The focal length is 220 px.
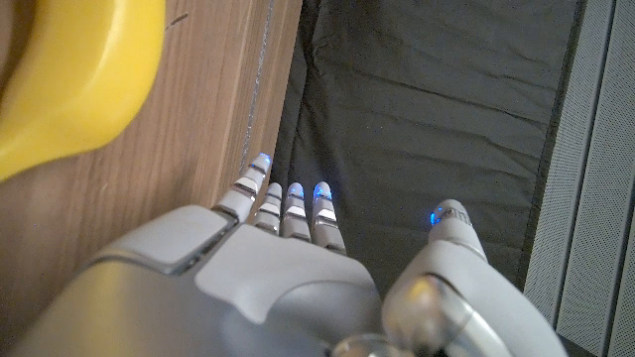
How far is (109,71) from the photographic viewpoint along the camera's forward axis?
0.269 ft

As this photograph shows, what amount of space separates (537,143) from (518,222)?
0.23m

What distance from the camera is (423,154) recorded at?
641 millimetres

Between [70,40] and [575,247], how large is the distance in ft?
5.75

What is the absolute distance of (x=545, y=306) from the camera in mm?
1144

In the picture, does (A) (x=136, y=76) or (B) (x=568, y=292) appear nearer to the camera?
(A) (x=136, y=76)

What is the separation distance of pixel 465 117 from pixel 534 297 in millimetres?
1109

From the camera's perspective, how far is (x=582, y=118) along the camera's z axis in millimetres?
1123

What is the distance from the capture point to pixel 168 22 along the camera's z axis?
14.4 cm

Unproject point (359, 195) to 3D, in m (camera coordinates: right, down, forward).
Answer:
(0.109, 0.025, 0.630)

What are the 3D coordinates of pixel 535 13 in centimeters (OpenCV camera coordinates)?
(64.2, -48.0, 66.3)

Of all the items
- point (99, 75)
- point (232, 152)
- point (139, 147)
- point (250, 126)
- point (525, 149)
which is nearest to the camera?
point (99, 75)

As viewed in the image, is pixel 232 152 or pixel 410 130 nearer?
pixel 232 152

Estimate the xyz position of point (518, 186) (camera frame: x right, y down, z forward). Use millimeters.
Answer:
(597, 2, 668)

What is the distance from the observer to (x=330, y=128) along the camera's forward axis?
2.037 ft

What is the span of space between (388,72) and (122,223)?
0.66 m

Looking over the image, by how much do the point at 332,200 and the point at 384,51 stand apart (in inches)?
16.48

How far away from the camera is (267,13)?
33.3cm

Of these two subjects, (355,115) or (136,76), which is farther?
(355,115)

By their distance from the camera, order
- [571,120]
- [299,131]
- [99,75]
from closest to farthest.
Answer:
[99,75], [299,131], [571,120]

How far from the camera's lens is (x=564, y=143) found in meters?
1.12

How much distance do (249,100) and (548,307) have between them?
65.85 inches

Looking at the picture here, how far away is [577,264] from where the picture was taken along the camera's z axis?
43.28 inches
